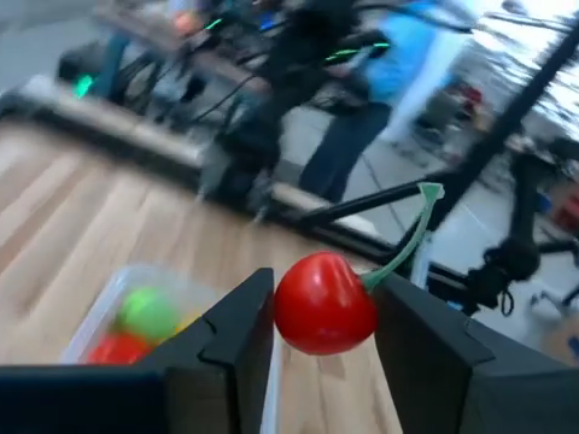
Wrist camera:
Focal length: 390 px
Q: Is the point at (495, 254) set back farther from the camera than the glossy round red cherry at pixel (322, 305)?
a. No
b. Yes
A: b
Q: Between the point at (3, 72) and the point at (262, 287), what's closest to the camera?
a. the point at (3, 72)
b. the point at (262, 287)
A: b
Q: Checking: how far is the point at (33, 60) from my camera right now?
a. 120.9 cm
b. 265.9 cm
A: b
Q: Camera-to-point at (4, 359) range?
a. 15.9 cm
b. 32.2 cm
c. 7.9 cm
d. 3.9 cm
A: b
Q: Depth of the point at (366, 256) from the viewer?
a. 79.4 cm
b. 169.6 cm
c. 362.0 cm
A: a
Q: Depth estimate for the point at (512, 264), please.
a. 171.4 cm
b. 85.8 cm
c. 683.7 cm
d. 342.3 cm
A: b
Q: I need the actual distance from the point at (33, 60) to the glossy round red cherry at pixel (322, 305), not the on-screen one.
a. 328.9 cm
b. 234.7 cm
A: a
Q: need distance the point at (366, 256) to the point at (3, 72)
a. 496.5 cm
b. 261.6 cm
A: b
